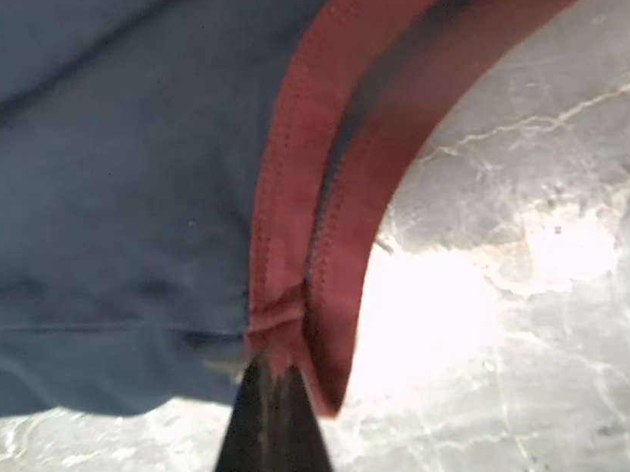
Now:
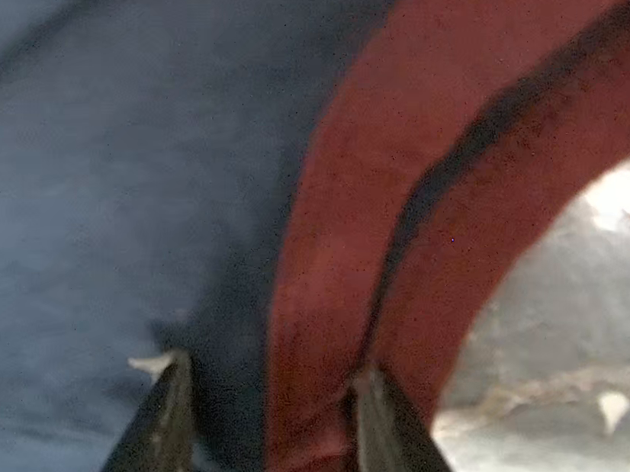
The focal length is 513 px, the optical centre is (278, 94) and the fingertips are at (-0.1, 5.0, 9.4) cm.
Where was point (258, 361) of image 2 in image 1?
[243, 264]
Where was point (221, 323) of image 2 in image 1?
[218, 231]
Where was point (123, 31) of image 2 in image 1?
[159, 38]
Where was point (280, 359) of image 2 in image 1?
[257, 257]
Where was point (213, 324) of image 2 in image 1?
[213, 231]
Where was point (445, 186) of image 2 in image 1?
[356, 128]
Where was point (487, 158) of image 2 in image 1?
[377, 110]
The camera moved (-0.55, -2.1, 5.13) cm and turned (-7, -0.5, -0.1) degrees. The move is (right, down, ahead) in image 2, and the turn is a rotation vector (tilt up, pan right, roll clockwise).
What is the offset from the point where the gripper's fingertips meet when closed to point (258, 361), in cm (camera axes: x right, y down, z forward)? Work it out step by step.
Same point in image 1: (243, 264)
Lens distortion: small
With the camera's turn undone = (243, 264) rotated by (7, 0.5, 0.1) degrees = (248, 197)
Shift in y = 197 - 361 = -164 px
Pixels from centre = 197 - 94 = 103 px
Depth = (focal length * move down - pixels from centre * move ahead) / shift = (513 * (-2.1) - 103 * 5.13) / (-164) = (-1077.3 - 528.39) / (-164) = -1605.69 / (-164) = 9.8 cm
Right of the camera ~ -0.4 cm
Down from the camera ~ 4.8 cm
Offset = (right, down, depth) - fingertips = (-0.4, 4.8, 9.8) - (-0.1, 5.0, 9.4) = (-0.3, -0.2, 0.4) cm
Between the fingers? yes
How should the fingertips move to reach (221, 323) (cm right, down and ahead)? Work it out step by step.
Same point in image 1: (218, 231)
Lens distortion: small
With the camera's turn undone = (218, 231) rotated by (7, 0.5, 0.1) degrees = (224, 165)
Shift in y = 165 - 323 = -158 px
Pixels from centre = 165 - 94 = 71 px
Depth = (focal length * move down - pixels from centre * move ahead) / shift = (513 * (-2.1) - 71 * 5.13) / (-158) = (-1077.3 - 364.23) / (-158) = -1441.53 / (-158) = 9.1 cm
Right of the camera ~ -1.0 cm
Down from the camera ~ 3.8 cm
Offset = (right, down, depth) - fingertips = (-1.0, 3.8, 9.1) - (-0.1, 5.0, 9.4) = (-0.9, -1.2, -0.3) cm
Between the fingers? maybe
